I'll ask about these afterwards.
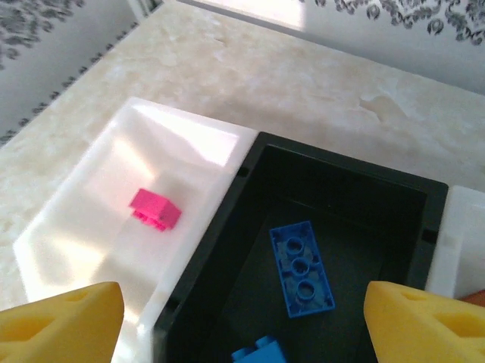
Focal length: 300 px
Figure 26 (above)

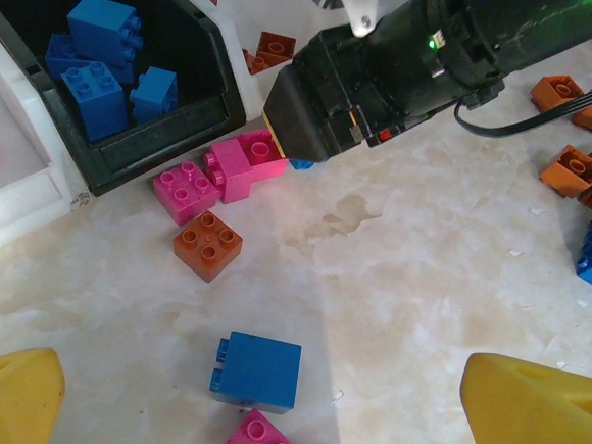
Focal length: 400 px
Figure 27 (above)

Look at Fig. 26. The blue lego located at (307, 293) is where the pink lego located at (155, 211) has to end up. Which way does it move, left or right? right
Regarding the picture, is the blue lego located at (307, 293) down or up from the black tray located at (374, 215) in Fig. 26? down
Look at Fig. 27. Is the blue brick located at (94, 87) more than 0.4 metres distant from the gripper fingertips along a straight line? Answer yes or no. no
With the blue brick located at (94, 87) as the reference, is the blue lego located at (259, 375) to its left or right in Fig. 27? right
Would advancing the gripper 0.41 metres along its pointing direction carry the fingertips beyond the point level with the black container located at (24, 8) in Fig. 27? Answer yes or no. yes
